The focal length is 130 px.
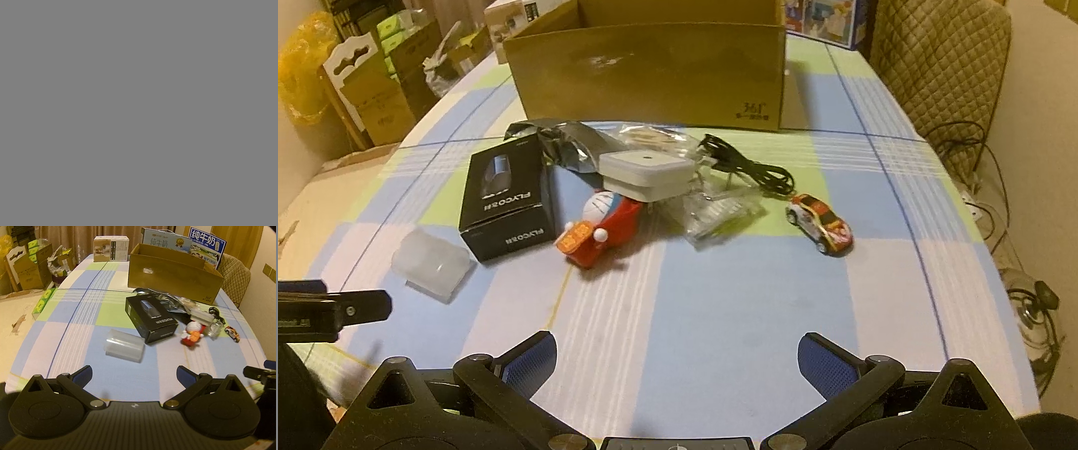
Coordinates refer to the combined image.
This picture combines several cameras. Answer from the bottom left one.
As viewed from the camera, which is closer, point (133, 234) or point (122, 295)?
point (122, 295)

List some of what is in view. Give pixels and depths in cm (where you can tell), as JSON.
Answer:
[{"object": "small clear glass jar", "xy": [215, 328]}, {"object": "orange-white toy car", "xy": [233, 333], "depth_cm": 32.0}, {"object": "small white product box", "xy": [111, 249], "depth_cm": 54.0}]

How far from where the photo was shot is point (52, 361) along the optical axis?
226 millimetres

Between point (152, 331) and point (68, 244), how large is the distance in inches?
67.71

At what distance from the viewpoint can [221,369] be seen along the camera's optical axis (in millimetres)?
255

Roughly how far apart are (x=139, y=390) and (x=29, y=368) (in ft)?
0.78

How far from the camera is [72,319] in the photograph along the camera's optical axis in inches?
12.14

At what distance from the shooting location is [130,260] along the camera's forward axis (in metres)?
0.35

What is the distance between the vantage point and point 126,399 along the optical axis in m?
0.20

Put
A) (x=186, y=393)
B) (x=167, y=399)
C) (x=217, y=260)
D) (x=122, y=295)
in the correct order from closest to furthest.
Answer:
(x=186, y=393) → (x=167, y=399) → (x=122, y=295) → (x=217, y=260)

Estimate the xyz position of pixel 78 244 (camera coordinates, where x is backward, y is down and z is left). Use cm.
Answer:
(-118.9, -114.0, 69.7)

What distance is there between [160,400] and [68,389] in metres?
0.18

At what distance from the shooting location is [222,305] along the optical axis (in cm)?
45.0

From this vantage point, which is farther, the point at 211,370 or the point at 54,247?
the point at 54,247

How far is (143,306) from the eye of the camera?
0.980 ft

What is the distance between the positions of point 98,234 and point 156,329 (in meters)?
1.51

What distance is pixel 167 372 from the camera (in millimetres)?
243

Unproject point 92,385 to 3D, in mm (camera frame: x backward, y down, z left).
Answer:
(-210, 90, 76)
